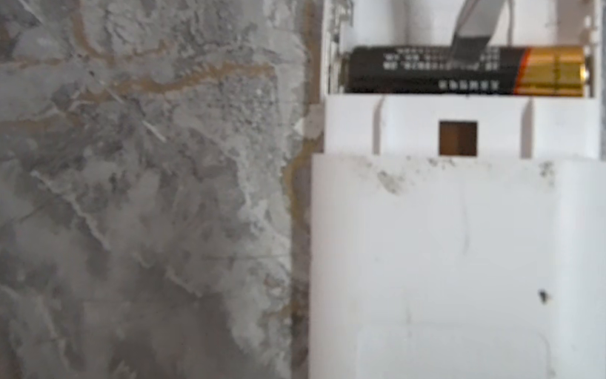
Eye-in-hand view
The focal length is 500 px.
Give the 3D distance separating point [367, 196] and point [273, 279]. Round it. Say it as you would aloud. Three centimetres
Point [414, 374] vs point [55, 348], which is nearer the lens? Point [414, 374]
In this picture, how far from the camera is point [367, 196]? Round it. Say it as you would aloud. Nine centimetres
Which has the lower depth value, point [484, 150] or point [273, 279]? Point [484, 150]
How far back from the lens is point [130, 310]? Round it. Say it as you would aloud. Twelve centimetres
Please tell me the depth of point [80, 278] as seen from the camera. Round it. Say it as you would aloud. Thirteen centimetres
